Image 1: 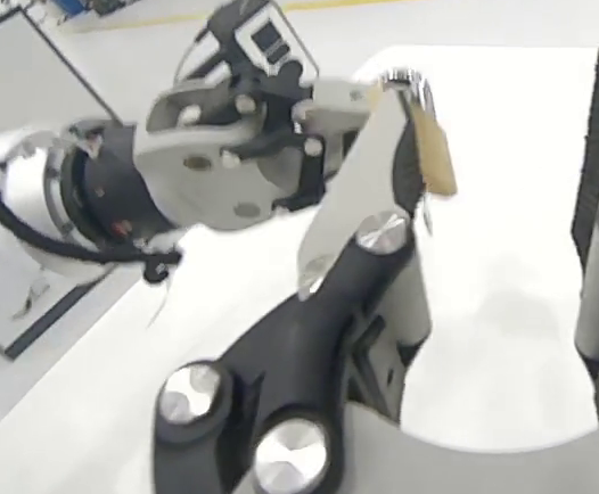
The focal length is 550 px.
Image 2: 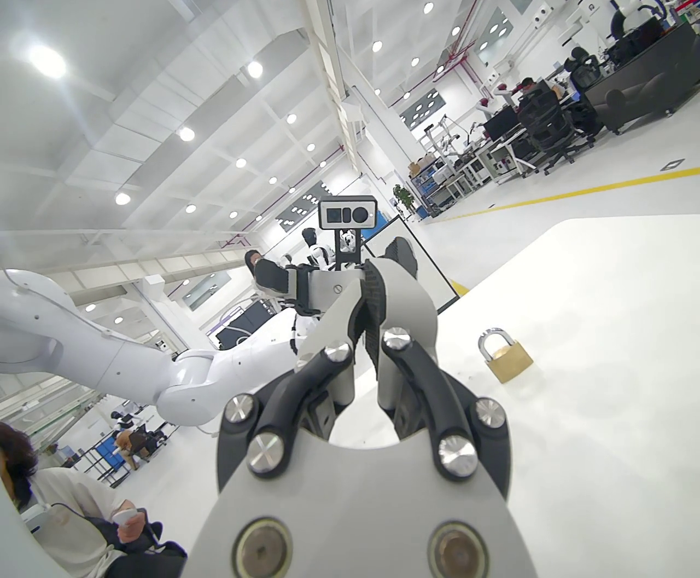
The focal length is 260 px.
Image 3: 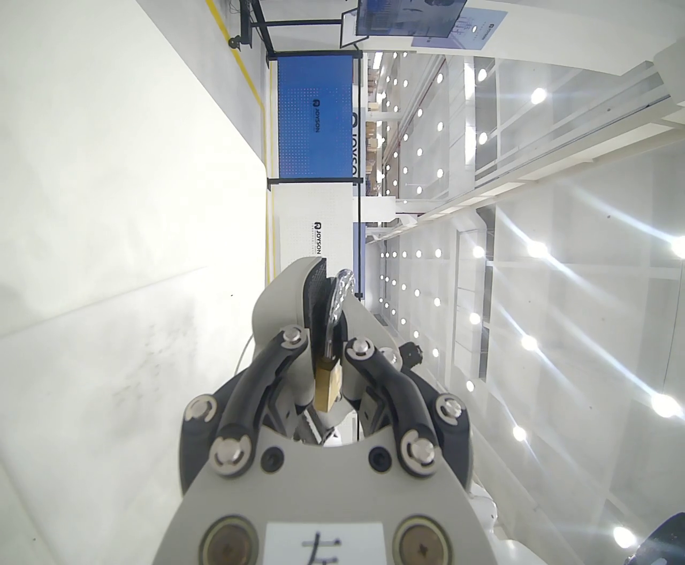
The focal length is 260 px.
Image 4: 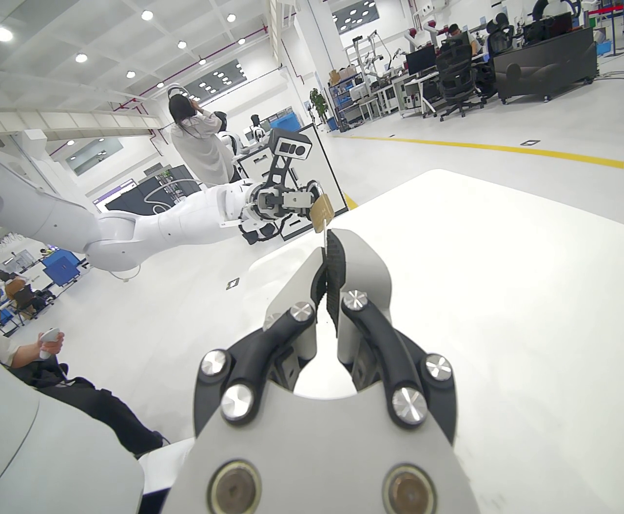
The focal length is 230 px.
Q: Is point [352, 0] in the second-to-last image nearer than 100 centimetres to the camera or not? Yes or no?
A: no
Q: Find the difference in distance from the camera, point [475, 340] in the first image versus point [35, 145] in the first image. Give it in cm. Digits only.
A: 4.8
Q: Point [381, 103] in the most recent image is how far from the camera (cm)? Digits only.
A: 555.8
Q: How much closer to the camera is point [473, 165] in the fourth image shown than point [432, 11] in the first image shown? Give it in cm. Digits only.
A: 40.3
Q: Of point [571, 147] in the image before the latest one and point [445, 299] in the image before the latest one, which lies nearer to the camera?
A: point [571, 147] in the image before the latest one
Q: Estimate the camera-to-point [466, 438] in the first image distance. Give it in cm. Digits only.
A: 31.2
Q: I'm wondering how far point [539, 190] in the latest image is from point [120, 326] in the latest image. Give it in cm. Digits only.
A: 415.9
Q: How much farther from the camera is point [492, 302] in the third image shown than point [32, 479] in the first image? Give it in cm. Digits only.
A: 560.7
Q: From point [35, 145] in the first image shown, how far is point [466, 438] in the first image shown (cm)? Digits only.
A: 26.2
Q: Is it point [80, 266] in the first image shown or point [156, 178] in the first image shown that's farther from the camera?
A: point [80, 266] in the first image shown
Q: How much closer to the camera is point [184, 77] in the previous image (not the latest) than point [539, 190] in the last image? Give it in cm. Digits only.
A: 112.2
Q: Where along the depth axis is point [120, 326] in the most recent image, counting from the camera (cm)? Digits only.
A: 260.8
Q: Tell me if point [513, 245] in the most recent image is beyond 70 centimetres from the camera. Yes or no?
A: no
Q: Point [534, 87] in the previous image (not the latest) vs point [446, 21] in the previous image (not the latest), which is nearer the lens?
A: point [446, 21] in the previous image (not the latest)
